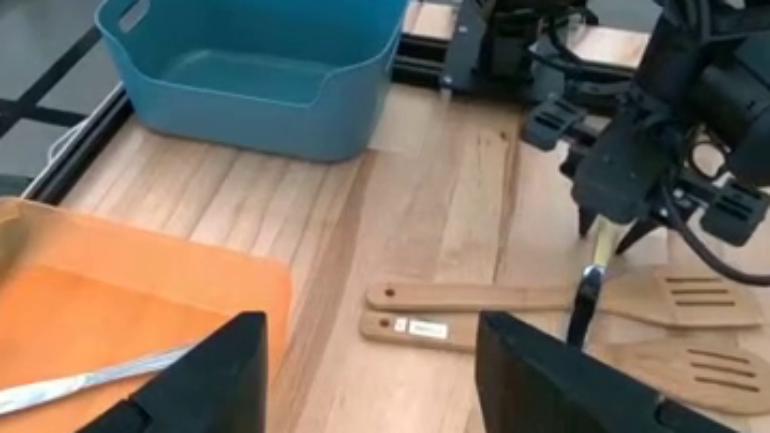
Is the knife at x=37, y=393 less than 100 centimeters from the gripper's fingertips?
Yes
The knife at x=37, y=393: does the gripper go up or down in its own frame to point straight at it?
Down
